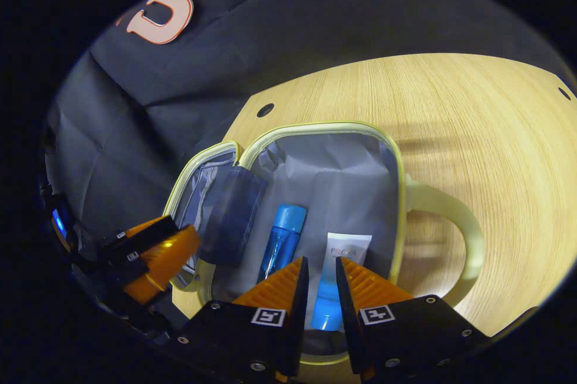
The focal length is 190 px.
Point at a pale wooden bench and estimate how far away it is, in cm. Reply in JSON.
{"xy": [467, 136], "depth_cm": 18.8}
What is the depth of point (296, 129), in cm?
23.5
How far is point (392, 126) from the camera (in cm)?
25.0
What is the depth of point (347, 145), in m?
0.221
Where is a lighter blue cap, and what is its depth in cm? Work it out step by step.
Pixel: (292, 217)
Edges: (276, 213), (303, 220)
Span in pixels = √((303 - 276)² + (220 - 213)²) = 28 px
Physical span ≈ 3.6 cm
Depth = focal length · physical span / span in pixels = 190 · 3.6 / 28 = 24.4 cm
